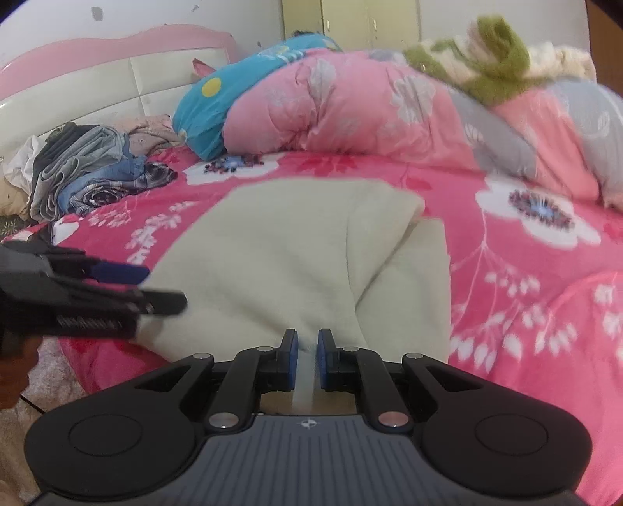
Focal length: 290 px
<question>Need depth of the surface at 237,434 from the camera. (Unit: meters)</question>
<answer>~0.052 m</answer>
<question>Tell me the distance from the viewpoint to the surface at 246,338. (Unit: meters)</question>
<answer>~0.153 m</answer>
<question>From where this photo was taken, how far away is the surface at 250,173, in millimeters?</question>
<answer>~535 mm</answer>
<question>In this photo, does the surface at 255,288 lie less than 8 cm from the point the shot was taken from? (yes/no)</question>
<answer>No</answer>
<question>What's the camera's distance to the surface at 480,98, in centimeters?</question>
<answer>~40.3 cm</answer>
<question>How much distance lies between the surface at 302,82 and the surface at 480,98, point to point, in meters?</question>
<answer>~0.360 m</answer>
